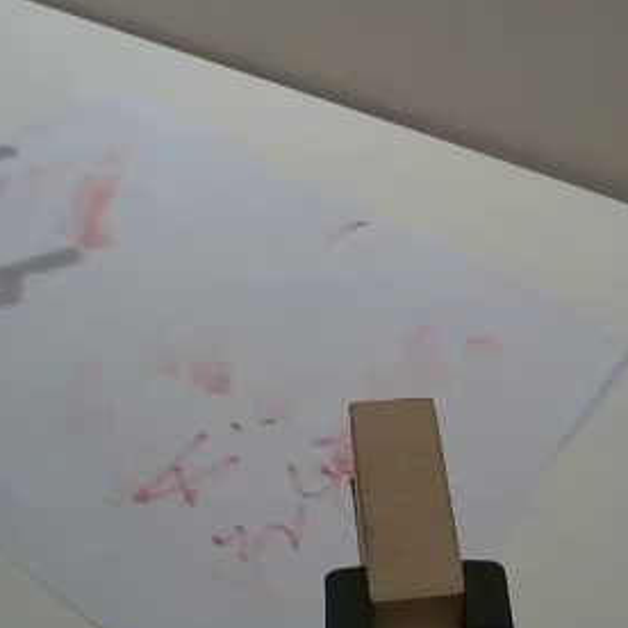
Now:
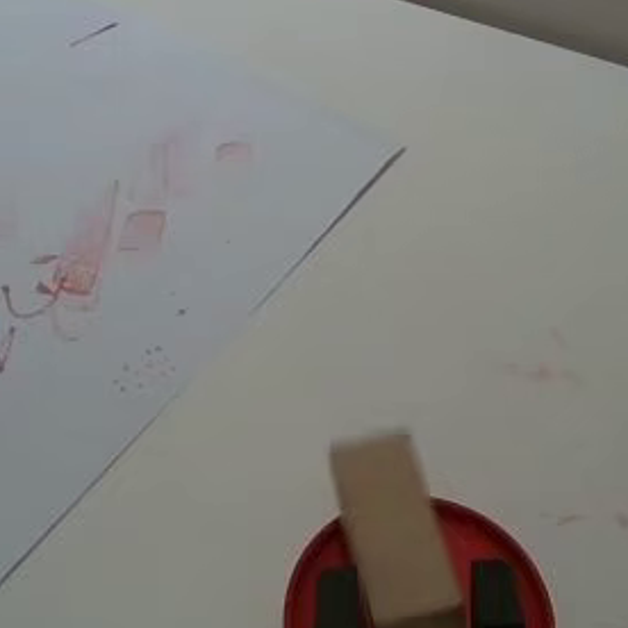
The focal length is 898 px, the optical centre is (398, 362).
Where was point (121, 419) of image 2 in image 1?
hidden
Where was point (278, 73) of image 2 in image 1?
[517, 273]
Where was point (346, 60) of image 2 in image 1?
[578, 262]
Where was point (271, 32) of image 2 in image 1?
[507, 234]
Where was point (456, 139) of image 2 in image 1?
out of view
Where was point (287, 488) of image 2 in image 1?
out of view
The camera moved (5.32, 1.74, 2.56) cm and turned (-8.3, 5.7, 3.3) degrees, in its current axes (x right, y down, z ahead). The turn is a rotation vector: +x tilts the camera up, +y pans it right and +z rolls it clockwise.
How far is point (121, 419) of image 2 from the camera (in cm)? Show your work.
Match in image 1: hidden, so can't triangulate
Estimated depth ≈ 24.6 cm
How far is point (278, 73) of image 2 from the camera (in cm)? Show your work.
Match in image 1: (517, 273)
Lens distortion: small
With the camera's turn undone = (517, 273) rotated by (8.3, -5.7, -3.3) degrees = (420, 136)
Disparity in x = 420 - 278 = 142 px
Pixels from centre = 420 - 398 = 22 px
Depth = (focal length * move right - pixels from centre * move ahead) / disparity = (898 * 5.32 - 22 * 2.56) / 142 = (4777.36 - 56.32) / 142 = 4721.04 / 142 = 33.2 cm
